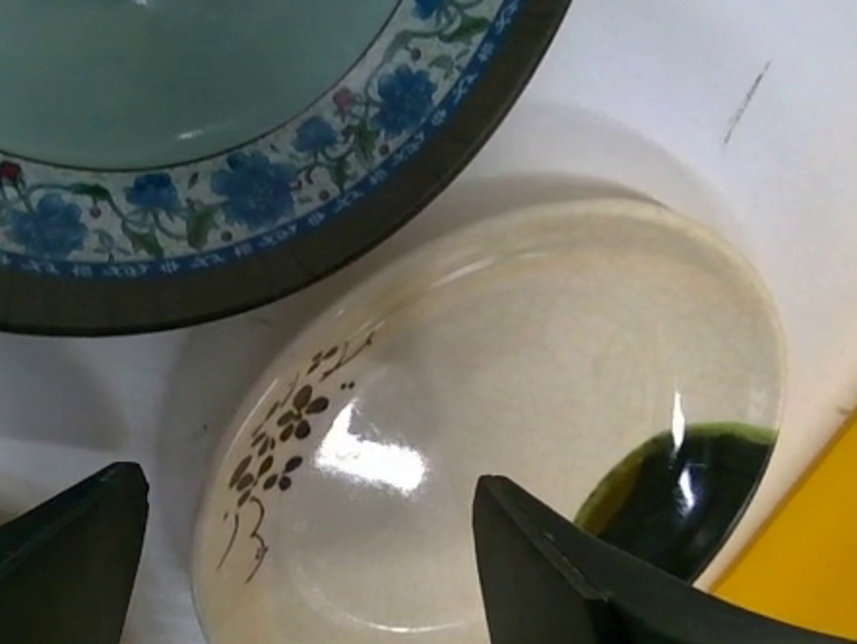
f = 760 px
How far is the dish at pixel (532,346) from me, looking through this camera, in m? No need to be exact. Digits only.

0.18

Right or left: which way to slide the gripper toward the dish at pixel (532,346)?

right

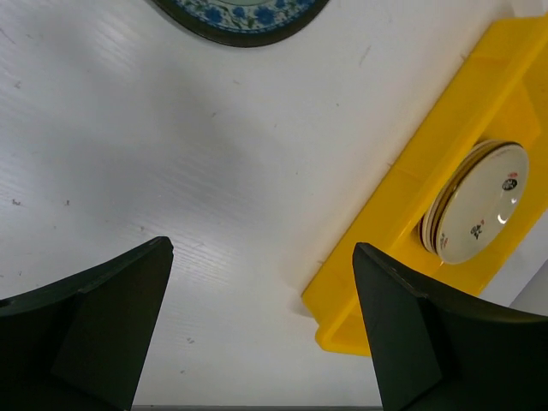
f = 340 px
How far is the blue plate at pixel (238,23) from me, looking through this camera, in m? No need to be exact. Digits only.

0.21

Right or left: which way to slide the gripper toward the blue plate at pixel (238,23)?

left

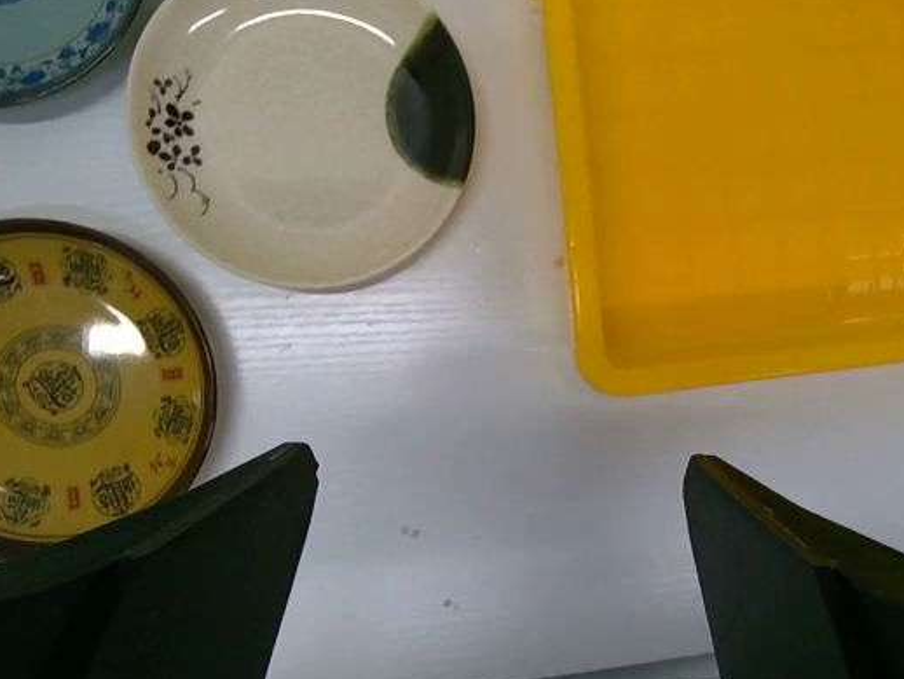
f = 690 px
How far is the dish at pixel (301,96) from me, looking through this camera, in m? No need to be exact. Digits only.

0.32

Right or left: which way to slide the gripper toward the blue plate at pixel (44,21)?

left

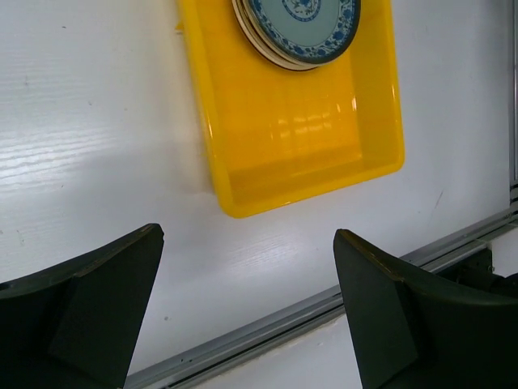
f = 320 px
How far is the blue plate at pixel (313,30) from me, looking through this camera, in m? No need to be exact. Digits only.

0.34

Right or left: which way to slide the gripper toward the blue plate at pixel (313,30)?

right

